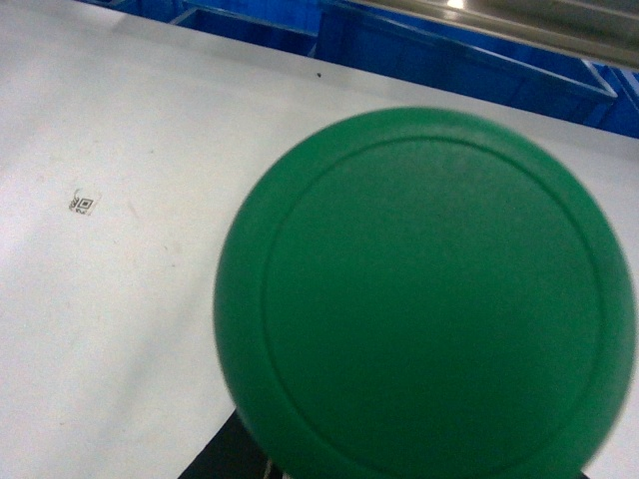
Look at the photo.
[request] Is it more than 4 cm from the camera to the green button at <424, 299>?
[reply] yes
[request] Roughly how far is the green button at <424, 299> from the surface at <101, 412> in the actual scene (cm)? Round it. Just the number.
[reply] 21
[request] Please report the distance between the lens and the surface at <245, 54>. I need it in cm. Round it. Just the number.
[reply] 40
